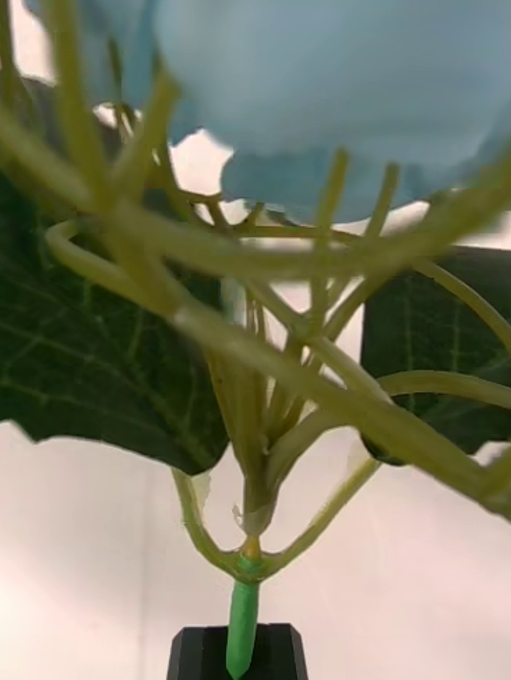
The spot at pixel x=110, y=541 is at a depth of 312 mm.
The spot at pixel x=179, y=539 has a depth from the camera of 295 mm.
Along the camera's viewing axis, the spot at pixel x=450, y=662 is 250 mm out.
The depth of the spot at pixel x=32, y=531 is 334 mm.
